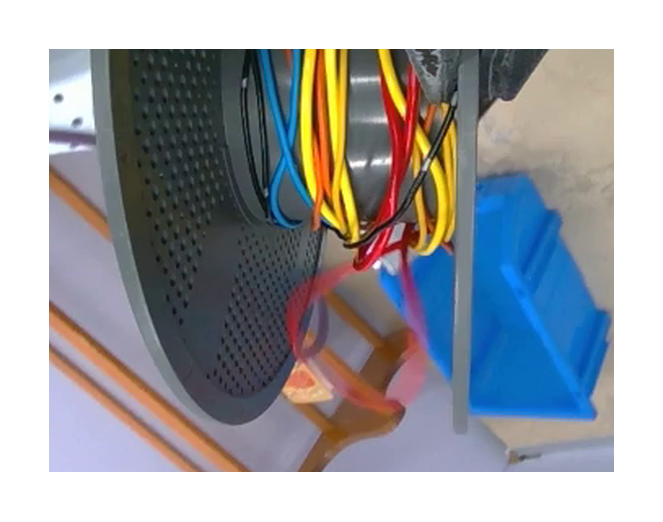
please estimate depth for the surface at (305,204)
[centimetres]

around 18.5 cm

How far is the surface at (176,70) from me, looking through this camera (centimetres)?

around 15.0 cm

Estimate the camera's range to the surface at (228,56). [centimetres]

around 16.7 cm

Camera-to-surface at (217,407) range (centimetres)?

around 17.9 cm

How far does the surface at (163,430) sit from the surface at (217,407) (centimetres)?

around 61.9 cm

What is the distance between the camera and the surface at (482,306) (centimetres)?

around 79.1 cm

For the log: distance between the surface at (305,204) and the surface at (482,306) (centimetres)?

around 63.6 cm

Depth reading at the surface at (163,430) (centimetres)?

around 76.5 cm

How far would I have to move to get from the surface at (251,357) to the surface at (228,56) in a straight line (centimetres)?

around 7.9 cm

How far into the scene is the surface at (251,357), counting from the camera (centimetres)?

around 19.4 cm

